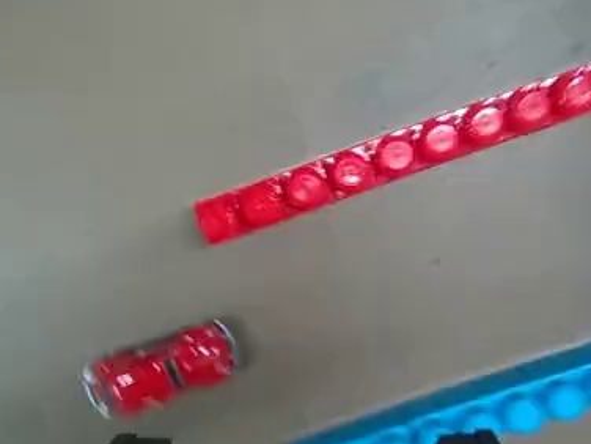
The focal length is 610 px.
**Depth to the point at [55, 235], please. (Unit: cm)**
Roughly 28.6 cm

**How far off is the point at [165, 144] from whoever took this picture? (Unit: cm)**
Roughly 28.1 cm

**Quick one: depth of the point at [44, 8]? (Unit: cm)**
Roughly 27.9 cm

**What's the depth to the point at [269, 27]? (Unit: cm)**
Roughly 27.5 cm

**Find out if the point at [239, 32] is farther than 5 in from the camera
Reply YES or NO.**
YES

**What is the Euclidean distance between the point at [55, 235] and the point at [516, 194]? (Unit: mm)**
Roughly 212 mm

